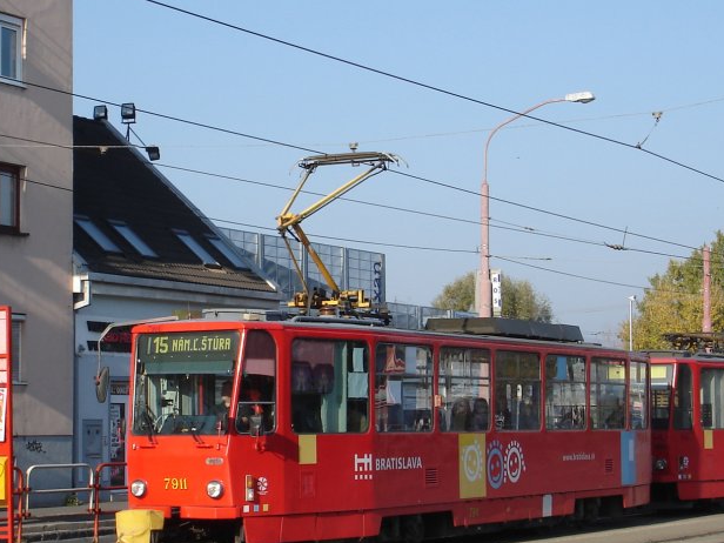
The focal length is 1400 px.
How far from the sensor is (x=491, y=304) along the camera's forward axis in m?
28.2

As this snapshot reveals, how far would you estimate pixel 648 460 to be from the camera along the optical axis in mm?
22619

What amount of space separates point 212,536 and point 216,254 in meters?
19.8

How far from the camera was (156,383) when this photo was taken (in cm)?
1557

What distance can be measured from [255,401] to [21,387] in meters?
14.2

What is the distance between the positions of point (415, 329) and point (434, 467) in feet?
5.66

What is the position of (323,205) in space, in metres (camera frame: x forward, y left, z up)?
(19.99, 0.55, 0.95)

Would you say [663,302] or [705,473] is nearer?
[705,473]

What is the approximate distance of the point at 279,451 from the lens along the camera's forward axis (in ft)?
49.4

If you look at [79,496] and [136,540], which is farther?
[79,496]

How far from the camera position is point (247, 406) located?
587 inches

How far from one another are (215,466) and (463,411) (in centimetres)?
425

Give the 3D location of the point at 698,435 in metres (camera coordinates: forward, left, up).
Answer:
(24.16, -5.85, -2.85)

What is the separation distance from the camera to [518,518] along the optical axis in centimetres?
1891

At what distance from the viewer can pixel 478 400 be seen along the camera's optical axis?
18.2 metres

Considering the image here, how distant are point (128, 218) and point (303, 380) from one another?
18914mm

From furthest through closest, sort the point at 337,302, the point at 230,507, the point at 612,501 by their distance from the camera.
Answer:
1. the point at 612,501
2. the point at 337,302
3. the point at 230,507

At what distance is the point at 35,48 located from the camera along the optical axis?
93.7 ft

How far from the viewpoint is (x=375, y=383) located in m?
16.4

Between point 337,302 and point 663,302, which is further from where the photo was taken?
point 663,302

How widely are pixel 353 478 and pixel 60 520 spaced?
32.0ft

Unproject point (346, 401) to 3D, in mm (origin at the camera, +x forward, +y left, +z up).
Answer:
(16028, 182, -1494)

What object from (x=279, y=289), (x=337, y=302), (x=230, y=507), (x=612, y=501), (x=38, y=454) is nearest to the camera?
(x=230, y=507)
